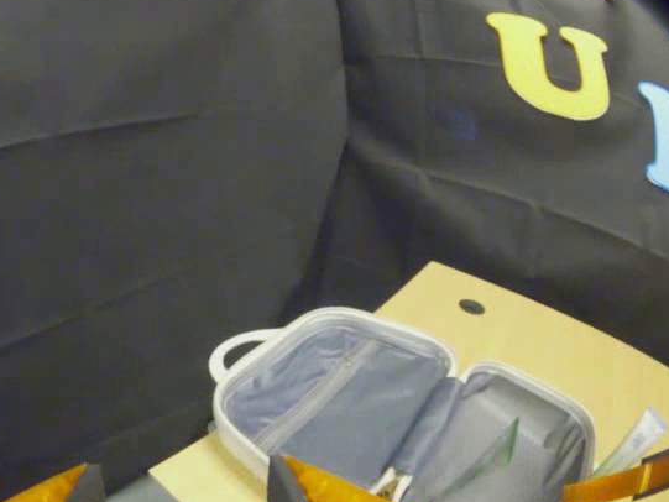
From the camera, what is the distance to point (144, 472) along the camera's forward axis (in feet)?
3.139

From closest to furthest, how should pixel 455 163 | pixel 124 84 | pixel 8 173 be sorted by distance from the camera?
1. pixel 8 173
2. pixel 124 84
3. pixel 455 163

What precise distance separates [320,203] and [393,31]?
0.729 meters

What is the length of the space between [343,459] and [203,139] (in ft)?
2.616

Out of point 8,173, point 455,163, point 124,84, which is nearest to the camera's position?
point 8,173

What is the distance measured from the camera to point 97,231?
26.50 inches

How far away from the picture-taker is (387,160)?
4.177 ft

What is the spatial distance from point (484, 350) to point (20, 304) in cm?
90.3

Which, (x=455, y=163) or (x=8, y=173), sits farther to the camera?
(x=455, y=163)

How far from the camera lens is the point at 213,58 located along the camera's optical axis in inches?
32.51

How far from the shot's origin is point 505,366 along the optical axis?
0.520 meters

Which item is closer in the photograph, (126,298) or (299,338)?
(299,338)

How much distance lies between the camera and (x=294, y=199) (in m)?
1.223

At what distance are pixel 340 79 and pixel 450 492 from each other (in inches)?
53.09

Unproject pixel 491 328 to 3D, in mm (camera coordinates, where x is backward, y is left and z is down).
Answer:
(-806, -356, 168)

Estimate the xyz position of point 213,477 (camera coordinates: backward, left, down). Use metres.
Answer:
(-0.356, 0.113, 0.284)

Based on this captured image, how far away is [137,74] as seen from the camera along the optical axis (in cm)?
66.7

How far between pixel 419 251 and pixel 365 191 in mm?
288

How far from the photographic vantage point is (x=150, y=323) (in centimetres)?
84.9

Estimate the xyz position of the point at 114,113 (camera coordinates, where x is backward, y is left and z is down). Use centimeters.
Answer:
(-64.5, 39.6, -32.3)

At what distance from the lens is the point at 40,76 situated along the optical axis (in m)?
0.492

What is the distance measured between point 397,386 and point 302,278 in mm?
916
